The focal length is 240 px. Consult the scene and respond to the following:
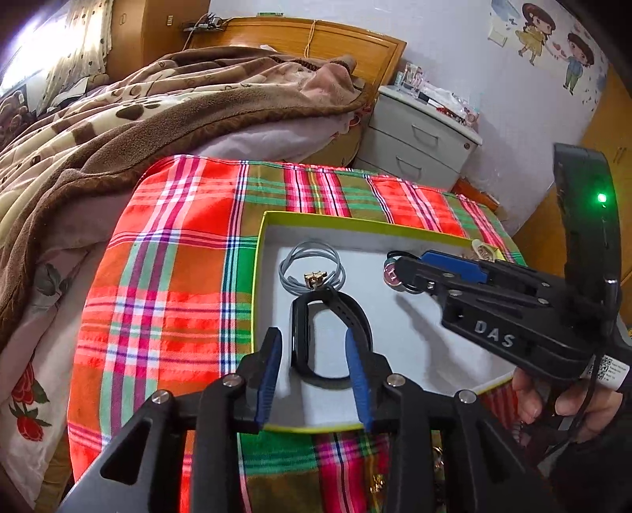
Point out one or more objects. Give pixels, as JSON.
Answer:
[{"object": "green indicator light", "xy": [601, 198]}]

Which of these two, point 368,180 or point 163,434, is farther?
point 368,180

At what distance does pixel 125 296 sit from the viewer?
0.138m

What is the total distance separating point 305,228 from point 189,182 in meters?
0.139

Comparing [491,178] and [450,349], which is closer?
[450,349]

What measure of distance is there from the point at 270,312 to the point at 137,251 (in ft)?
0.399

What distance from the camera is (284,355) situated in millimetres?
147

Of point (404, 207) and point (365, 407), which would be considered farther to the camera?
point (404, 207)

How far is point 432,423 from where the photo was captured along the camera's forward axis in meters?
0.063

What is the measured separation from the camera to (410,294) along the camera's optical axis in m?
0.199

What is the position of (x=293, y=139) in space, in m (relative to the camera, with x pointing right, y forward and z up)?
(-0.041, 0.458, 0.279)

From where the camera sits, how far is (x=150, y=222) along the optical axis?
0.181 metres

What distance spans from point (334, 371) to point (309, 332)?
0.032m

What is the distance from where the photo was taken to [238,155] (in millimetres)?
378

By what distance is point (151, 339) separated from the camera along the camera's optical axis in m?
0.129

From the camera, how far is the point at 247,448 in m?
0.107

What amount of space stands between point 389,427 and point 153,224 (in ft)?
0.730

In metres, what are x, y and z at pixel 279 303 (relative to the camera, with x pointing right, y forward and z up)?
(-0.024, 0.170, -0.023)
